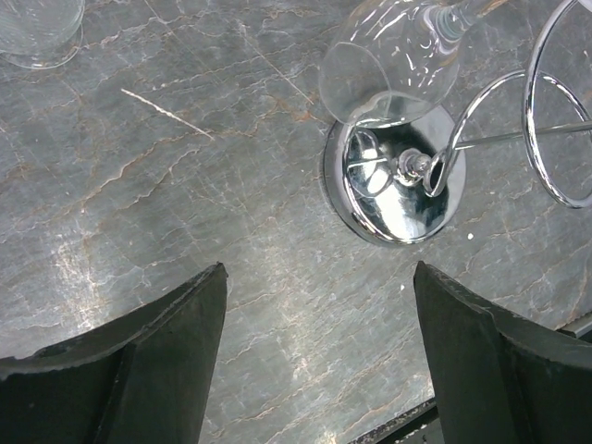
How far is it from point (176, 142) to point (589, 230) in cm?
50.1

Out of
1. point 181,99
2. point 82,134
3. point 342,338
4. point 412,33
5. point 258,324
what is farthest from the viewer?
point 342,338

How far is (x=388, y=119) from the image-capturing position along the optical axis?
0.255m

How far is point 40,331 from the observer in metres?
0.275

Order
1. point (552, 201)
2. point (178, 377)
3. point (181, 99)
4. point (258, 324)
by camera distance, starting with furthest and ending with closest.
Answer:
point (552, 201), point (258, 324), point (181, 99), point (178, 377)

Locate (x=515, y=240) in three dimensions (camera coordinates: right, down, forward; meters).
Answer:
(0.248, 0.021, 0.433)

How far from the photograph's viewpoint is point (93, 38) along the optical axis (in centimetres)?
27.8

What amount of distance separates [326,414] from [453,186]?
0.789ft

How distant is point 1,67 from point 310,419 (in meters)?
0.343

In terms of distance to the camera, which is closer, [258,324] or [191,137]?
[191,137]

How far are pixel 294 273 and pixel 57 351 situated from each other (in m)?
0.261

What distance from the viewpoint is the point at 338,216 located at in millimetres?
350

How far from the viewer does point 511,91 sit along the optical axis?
0.420m

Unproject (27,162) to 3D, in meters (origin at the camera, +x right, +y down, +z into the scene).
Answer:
(-0.171, -0.038, 0.268)

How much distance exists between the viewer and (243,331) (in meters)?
0.324

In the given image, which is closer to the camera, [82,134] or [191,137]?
[82,134]

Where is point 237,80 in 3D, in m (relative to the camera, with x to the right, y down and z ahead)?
(-0.045, -0.109, 0.313)

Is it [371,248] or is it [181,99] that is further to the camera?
[371,248]

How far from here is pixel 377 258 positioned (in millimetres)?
367

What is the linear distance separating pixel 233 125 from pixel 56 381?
0.275m

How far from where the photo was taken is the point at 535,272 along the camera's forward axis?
0.446 m

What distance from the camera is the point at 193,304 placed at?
0.113m
